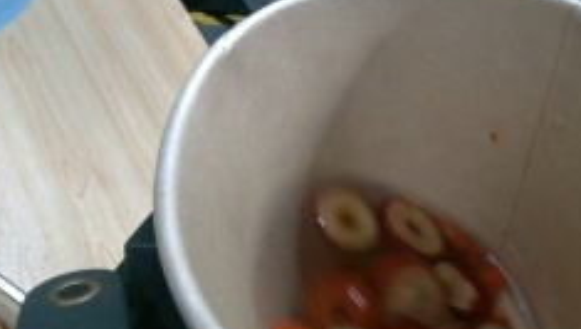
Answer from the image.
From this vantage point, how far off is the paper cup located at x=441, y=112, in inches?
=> 4.7 inches
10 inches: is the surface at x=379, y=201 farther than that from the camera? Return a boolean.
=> false
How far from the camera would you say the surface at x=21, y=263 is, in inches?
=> 14.1 inches
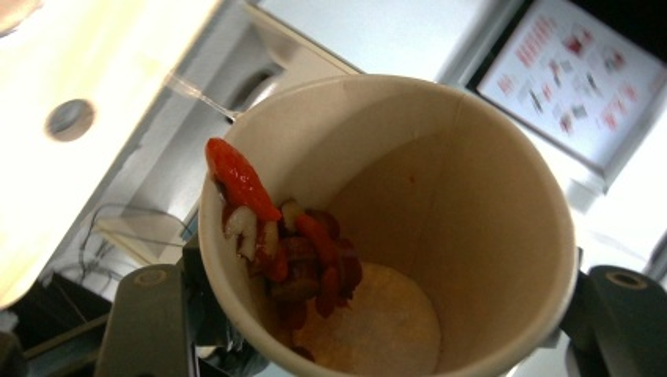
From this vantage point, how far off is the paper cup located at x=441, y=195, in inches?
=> 5.1 inches
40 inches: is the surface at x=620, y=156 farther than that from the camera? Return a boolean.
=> true
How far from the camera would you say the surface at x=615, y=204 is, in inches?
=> 53.5 inches
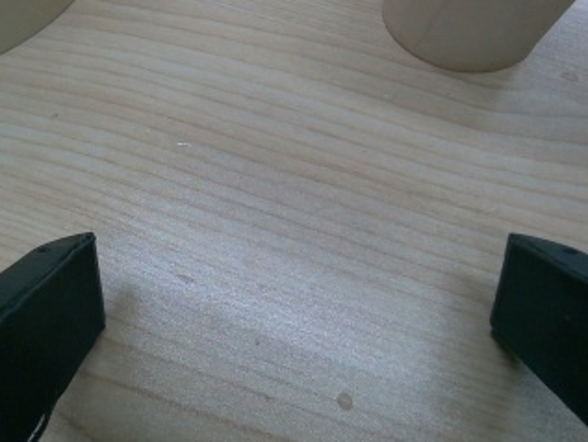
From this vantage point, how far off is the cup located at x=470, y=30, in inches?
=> 4.9 inches
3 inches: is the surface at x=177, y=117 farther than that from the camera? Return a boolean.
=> true
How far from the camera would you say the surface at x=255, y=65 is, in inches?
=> 5.3 inches
